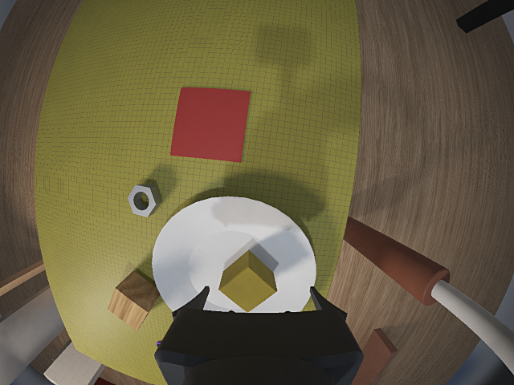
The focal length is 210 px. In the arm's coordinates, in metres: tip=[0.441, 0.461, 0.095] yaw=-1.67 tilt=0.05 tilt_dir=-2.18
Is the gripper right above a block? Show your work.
Block: pixel (247, 281)
Where the gripper would land: (256, 248)
Offset right in the image: about -0.011 m
Offset up in the image: about -0.021 m
Image right, in the arm's axes = (cos(yaw), sin(yaw)) = (cos(-1.67), sin(-1.67)) = (-0.099, -0.995)
Image up, in the arm's axes = (-sin(yaw), cos(yaw)) = (0.995, -0.099)
Move = offset right * image right + offset up * image up = -0.011 * (-0.099, -0.995) + (-0.021) * (0.995, -0.099) = (-0.020, 0.013) m
New position = tip + move = (0.441, 0.461) + (-0.020, 0.013) = (0.421, 0.474) m
Distance to move = sqrt((-0.020)^2 + 0.013^2) = 0.024 m
Lined up (within 0.02 m)? 0.024 >= 0.02, so no
